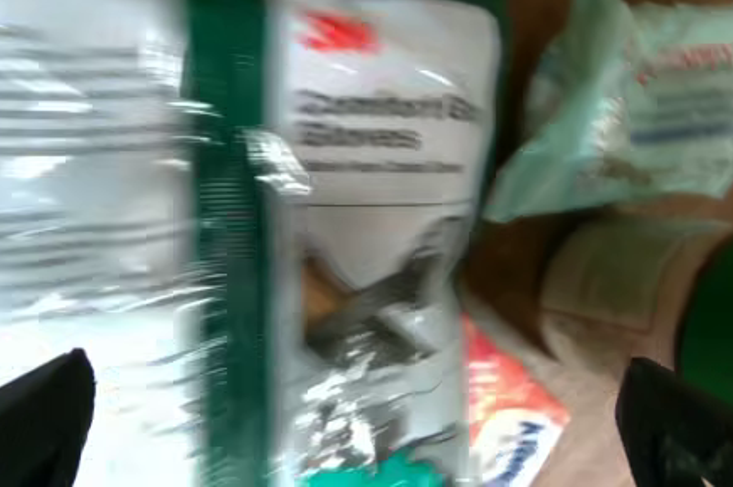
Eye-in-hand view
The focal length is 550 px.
(1) Would the gripper still be short of the small red-orange plastic snack packet seen at column 520, row 418 after advancing 3 centimeters in the direction it points?
1) No 2) Yes
Solution: 2
(2) Is the small red-orange plastic snack packet seen at column 520, row 418 sitting left or right of the fingertips?
1) right 2) left
Solution: 1
(3) Give the vertical distance between the gripper's pointing direction and the small red-orange plastic snack packet seen at column 520, row 418 in the hand-mounted camera view.
1) 8.5 centimeters down 2) 8.5 centimeters up
Solution: 1
